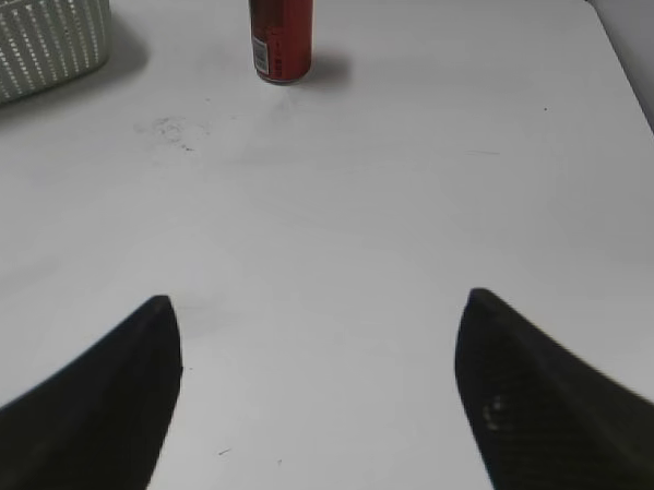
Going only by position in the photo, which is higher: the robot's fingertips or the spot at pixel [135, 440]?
the robot's fingertips
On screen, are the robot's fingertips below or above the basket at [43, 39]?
below
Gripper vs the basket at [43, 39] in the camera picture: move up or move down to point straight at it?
up
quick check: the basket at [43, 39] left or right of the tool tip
left
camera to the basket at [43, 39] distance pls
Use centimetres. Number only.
44.8
